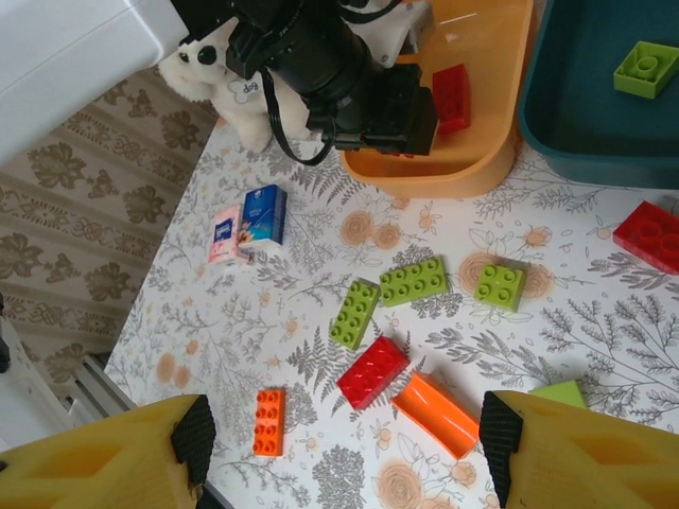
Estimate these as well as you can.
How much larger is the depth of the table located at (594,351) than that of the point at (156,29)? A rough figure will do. 10 centimetres
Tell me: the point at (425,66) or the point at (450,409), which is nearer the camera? the point at (450,409)
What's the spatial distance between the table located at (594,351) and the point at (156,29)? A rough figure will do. 34 centimetres
